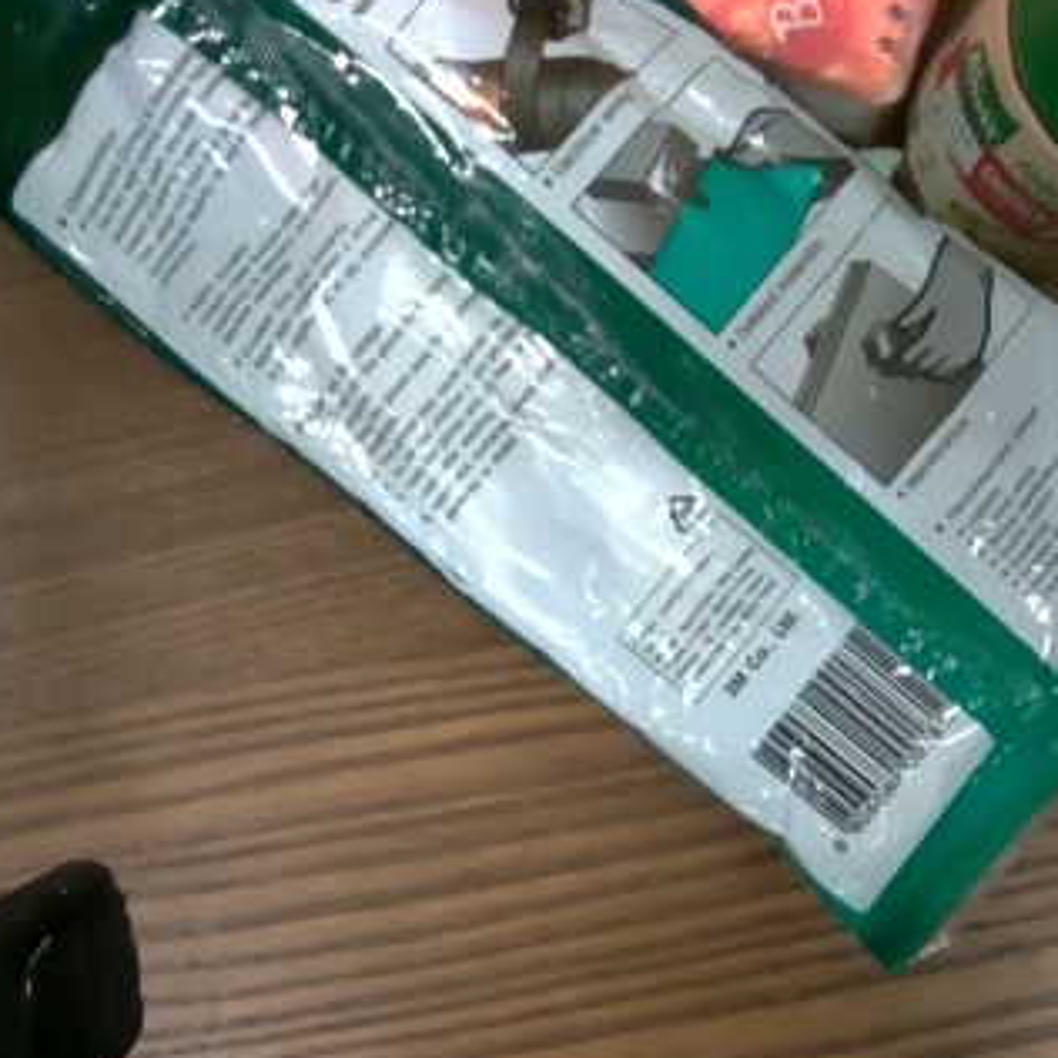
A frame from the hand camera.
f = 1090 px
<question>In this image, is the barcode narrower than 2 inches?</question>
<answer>yep</answer>
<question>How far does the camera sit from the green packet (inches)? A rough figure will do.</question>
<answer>9 inches</answer>
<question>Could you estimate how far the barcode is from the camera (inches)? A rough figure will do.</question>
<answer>9 inches</answer>
